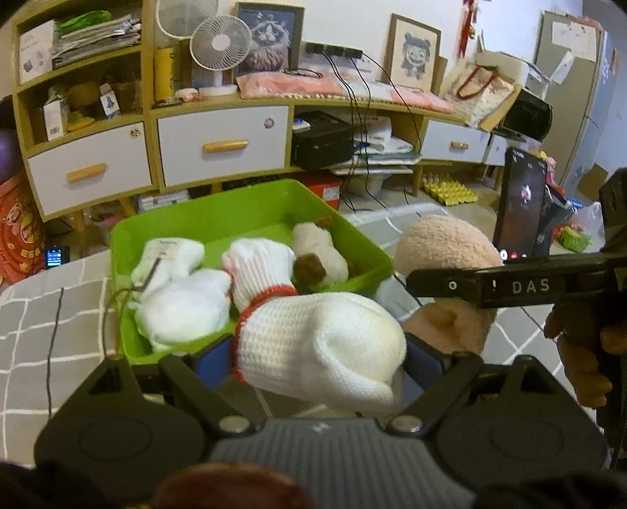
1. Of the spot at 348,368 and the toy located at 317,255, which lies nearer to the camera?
the spot at 348,368
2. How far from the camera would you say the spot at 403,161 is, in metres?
approx. 0.997 metres
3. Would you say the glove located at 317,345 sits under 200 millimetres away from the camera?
yes
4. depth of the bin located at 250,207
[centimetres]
approx. 38.1 centimetres
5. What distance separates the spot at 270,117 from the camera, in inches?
approx. 28.8 inches
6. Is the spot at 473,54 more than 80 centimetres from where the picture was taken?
yes
